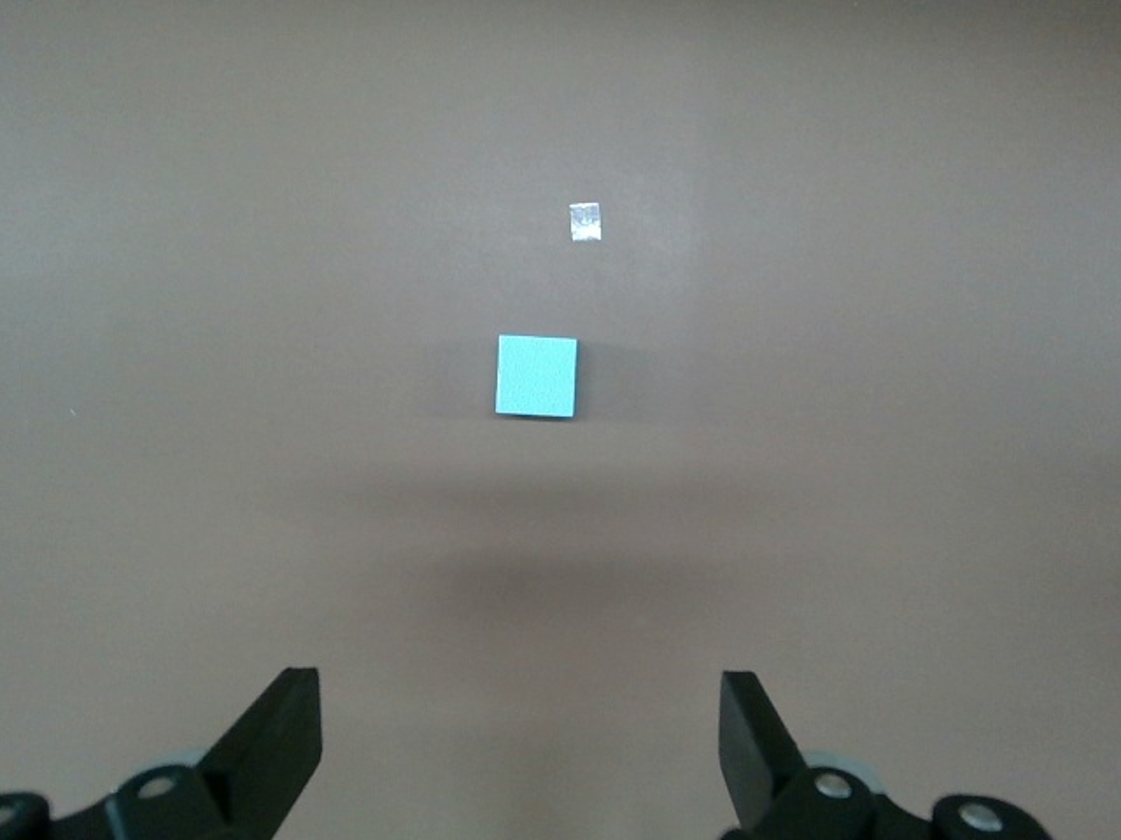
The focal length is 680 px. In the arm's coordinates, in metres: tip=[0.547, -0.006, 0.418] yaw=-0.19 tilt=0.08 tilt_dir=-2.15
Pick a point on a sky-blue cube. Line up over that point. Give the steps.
Sky-blue cube: pixel (535, 366)
Going straight down, the gripper lands at: (568, 419)
Error right in the image: about -0.023 m
Error up in the image: about 0.051 m
Image right, in the arm's axes = (cos(yaw), sin(yaw)) = (cos(-0.19), sin(-0.19)) = (0.982, -0.189)
Image up, in the arm's axes = (-sin(yaw), cos(yaw)) = (0.189, 0.982)
Move = error right * image right + error up * image up = -0.023 * (0.982, -0.189) + 0.051 * (0.189, 0.982) = (-0.013, 0.054) m
Target = tip + move = (0.547, -0.006) + (-0.013, 0.054) = (0.534, 0.048) m
Distance to move = sqrt((-0.013)^2 + 0.054^2) = 0.056 m
Lined up before moving (within 0.02 m)? 0.056 >= 0.02, so no
